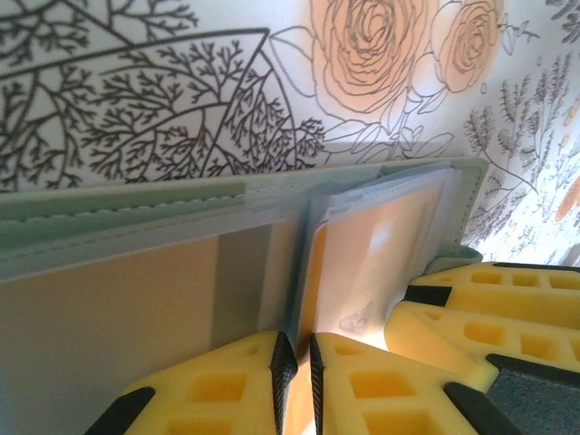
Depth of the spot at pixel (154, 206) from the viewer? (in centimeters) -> 6.1 centimeters
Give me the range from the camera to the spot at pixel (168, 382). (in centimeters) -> 6.5 centimeters
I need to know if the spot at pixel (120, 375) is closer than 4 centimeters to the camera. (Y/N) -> N
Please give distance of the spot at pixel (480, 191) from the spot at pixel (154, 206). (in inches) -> 5.5 inches
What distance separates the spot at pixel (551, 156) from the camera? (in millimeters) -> 190 millimeters
